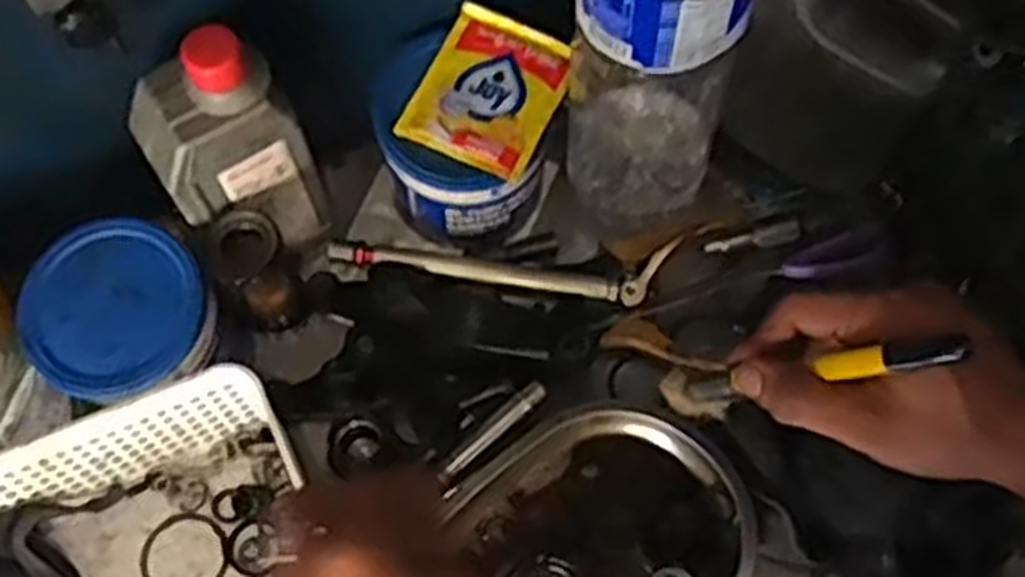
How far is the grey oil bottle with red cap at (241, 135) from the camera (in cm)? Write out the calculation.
Edge pixels: (183, 36), (300, 249)
Actual span parallel to the image plane ≈ 13.8 cm
Apparent span = √((300 - 183)² + (249 - 36)²) = 243 px
Focal length ≈ 1030 px
Depth = focal length · actual span / apparent span = 1030 · 13.8 / 243 = 58.5 cm
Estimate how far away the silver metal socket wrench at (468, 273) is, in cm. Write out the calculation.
Edge pixels: (327, 247), (642, 293)
Actual span parallel to the image plane ≈ 20.2 cm
Apparent span = √((642 - 327)² + (293 - 247)²) = 318 px
Depth = focal length · actual span / apparent span = 1030 · 20.2 / 318 = 65.4 cm
